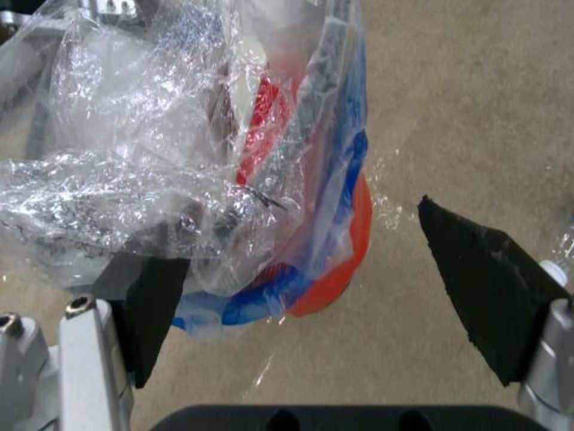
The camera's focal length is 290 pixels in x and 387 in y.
the surface at (386, 317) distance from lens ... 17.4 inches
lens-to-surface at (171, 362) distance ... 19.9 inches
point-to-point distance the surface at (292, 381)–the surface at (386, 317) ... 6.4 inches
